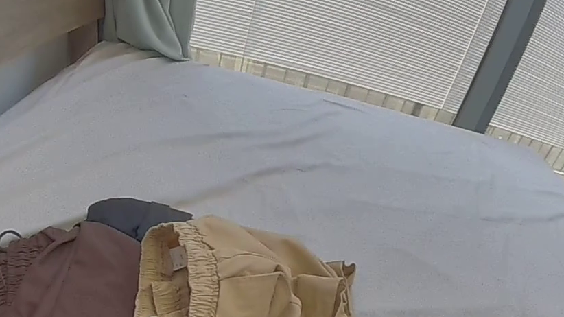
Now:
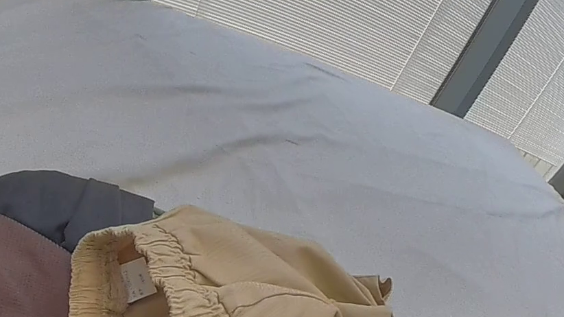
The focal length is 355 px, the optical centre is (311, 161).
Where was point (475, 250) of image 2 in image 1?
[458, 249]
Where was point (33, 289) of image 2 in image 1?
[120, 259]
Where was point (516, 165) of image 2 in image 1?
[533, 171]
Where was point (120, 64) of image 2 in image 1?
[170, 120]
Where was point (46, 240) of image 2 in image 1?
[127, 236]
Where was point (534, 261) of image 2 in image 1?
[523, 259]
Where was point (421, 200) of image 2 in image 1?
[413, 209]
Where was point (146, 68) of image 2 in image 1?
[189, 121]
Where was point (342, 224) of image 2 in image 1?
[333, 229]
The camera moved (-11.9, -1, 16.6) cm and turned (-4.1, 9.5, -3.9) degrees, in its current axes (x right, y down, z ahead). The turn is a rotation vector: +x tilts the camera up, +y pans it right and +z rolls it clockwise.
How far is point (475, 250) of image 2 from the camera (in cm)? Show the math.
Same point in image 1: (458, 249)
Lens distortion: too large to triangulate
Estimated depth ≈ 60.0 cm
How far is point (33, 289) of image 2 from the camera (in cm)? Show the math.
Same point in image 1: (120, 259)
Lens distortion: too large to triangulate
Estimated depth ≈ 19.1 cm
